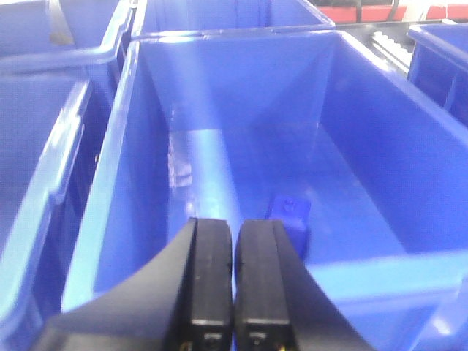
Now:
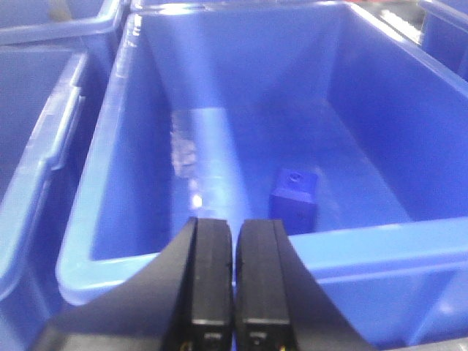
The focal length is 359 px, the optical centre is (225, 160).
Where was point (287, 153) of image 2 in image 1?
[281, 176]
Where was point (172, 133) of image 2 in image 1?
[169, 155]
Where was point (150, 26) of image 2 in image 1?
[150, 54]
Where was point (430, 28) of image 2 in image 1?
[419, 56]
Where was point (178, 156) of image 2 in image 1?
[174, 179]
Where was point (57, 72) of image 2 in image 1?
[59, 99]
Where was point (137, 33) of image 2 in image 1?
[138, 60]
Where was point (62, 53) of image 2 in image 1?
[65, 82]
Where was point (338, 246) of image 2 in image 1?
[326, 282]
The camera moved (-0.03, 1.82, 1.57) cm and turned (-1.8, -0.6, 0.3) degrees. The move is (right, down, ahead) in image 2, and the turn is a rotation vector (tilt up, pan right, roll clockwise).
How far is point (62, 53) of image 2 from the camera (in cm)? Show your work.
In image 1: (65, 82)
Lens distortion: small
With the camera's turn undone = (65, 82) rotated by (1.8, 0.6, -0.3) degrees = (68, 71)
Parallax in y = 71 − 53 = 18 px
Pixels from centre = 71 − 160 = -89 px
Depth = (focal length × move down − pixels from centre × move ahead) / parallax = (359 × 1.82 − (-89) × 1.57) / 18 = (653.38 − (-139.73)) / 18 = 793.11 / 18 = 44.1 cm
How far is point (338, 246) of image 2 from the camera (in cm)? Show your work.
In image 1: (326, 282)
Lens distortion: small
With the camera's turn undone = (326, 282) rotated by (1.8, 0.6, -0.3) degrees = (330, 269)
Parallax in y = 269 − 246 = 23 px
Pixels from centre = 269 − 160 = 109 px
Depth = (focal length × move down − pixels from centre × move ahead) / parallax = (359 × 1.82 − 109 × 1.57) / 23 = (653.38 − 171.13) / 23 = 482.25 / 23 = 21.0 cm
